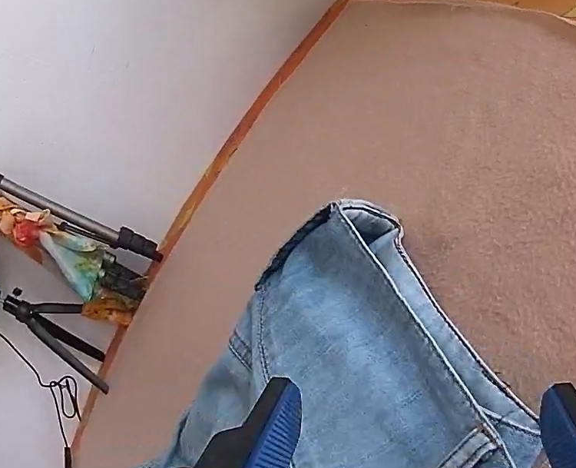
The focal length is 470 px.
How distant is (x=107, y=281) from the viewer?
62.8cm

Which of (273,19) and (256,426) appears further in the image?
(273,19)

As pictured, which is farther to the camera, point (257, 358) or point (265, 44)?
point (265, 44)

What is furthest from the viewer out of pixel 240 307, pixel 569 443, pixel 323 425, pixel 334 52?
pixel 334 52

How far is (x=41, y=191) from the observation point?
2.070ft

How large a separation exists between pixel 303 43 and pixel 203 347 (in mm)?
427

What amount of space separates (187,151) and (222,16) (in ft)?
0.632

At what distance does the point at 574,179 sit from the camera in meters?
0.186

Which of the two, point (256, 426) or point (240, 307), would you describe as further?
point (240, 307)

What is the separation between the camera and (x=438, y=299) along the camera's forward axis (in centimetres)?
22.2

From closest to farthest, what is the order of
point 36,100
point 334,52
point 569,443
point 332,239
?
point 569,443, point 332,239, point 334,52, point 36,100

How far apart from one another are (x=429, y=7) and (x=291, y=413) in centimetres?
37.8

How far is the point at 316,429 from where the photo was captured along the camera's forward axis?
207 mm

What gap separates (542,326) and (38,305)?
709 millimetres

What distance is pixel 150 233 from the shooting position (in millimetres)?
707

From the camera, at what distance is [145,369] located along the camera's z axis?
1.767ft

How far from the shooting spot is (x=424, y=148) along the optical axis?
281mm

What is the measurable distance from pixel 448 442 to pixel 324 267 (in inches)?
4.67

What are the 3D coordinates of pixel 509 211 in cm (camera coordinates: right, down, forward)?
(10.3, -1.2, 20.7)

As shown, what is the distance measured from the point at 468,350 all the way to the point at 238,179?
39.2 cm

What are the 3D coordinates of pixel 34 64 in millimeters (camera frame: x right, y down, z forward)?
(-362, -229, 557)

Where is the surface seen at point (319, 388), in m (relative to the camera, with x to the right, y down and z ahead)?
(0.013, 0.072, 0.218)

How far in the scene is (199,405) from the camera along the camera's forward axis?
31.1 cm
